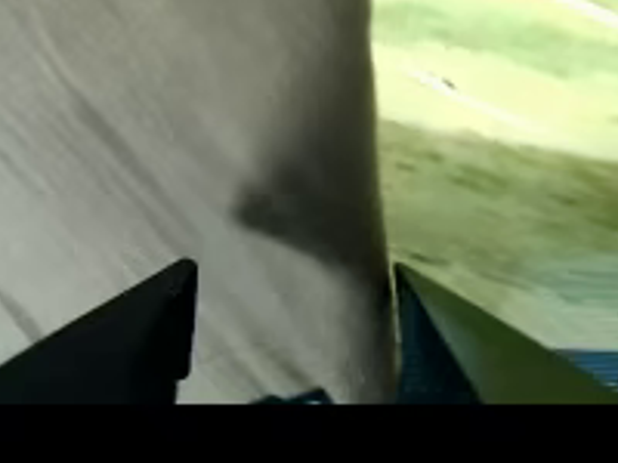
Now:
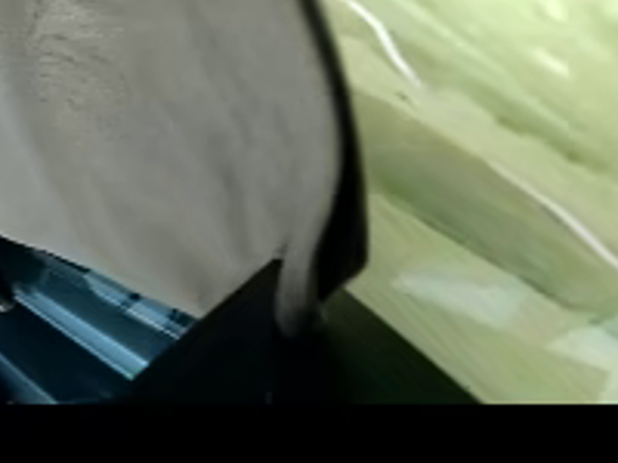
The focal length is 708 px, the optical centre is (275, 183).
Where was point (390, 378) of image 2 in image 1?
moved
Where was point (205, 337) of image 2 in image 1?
on the gripper
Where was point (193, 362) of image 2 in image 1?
on the gripper
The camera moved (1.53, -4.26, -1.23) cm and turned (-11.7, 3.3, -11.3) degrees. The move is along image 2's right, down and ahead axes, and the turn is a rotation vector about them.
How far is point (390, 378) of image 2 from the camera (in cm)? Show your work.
In image 1: it moved, so can't triangulate
Estimated depth ≈ 13.0 cm
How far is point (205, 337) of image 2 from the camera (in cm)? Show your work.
In image 1: it moves with the camera, so can't triangulate
Estimated depth ≈ 14.3 cm
